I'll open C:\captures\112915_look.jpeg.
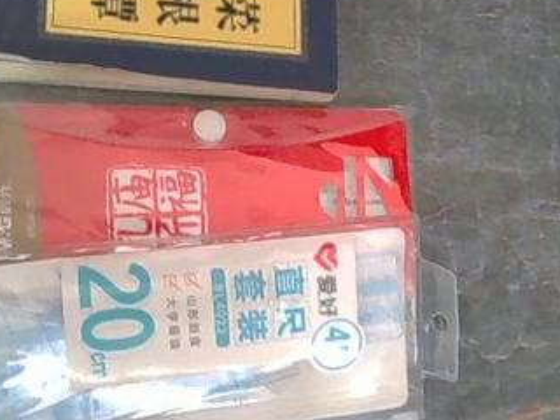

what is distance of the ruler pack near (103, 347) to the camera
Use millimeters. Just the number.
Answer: 248
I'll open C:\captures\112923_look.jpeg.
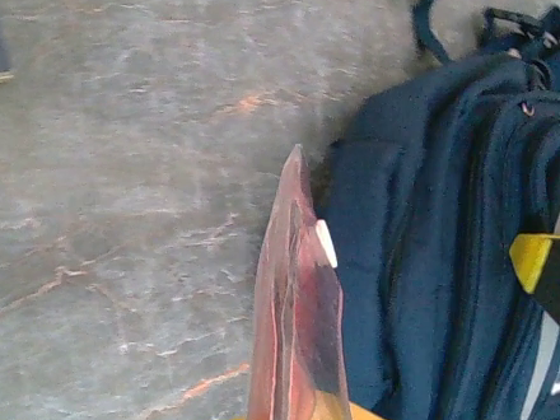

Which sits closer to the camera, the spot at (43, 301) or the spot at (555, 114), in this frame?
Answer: spot at (43, 301)
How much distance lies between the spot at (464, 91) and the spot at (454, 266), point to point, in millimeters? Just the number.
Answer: 114
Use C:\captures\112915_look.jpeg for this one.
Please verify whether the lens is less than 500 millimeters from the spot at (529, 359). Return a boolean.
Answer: True
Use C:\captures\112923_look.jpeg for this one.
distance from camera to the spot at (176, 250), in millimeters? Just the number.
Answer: 288
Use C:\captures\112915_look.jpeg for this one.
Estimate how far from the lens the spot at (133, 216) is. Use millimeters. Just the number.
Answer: 255
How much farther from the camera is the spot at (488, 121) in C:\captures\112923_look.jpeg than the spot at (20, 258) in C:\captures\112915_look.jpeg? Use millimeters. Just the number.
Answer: 58
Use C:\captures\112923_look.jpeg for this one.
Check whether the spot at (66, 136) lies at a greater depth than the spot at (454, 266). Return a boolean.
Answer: False
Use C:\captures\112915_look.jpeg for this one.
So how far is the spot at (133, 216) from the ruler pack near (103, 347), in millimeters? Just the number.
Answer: 48
